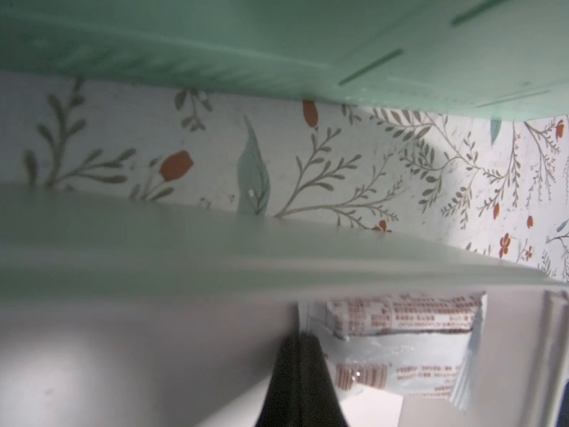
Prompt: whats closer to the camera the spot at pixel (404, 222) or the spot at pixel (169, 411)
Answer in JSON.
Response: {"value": "spot at pixel (169, 411)"}

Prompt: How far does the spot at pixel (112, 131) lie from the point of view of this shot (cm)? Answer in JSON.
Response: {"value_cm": 6.6}

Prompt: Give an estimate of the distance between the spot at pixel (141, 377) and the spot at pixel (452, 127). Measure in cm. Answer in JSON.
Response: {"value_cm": 16.8}

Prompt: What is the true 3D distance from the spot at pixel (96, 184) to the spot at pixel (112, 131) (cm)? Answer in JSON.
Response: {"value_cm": 1.4}

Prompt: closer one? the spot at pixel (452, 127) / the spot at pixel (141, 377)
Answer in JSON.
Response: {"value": "spot at pixel (141, 377)"}

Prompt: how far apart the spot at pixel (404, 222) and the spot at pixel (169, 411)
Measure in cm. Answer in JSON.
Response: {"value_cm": 11.9}

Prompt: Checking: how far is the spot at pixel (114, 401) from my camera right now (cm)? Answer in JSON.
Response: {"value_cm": 7.0}

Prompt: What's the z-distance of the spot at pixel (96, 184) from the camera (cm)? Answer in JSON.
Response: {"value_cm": 6.7}

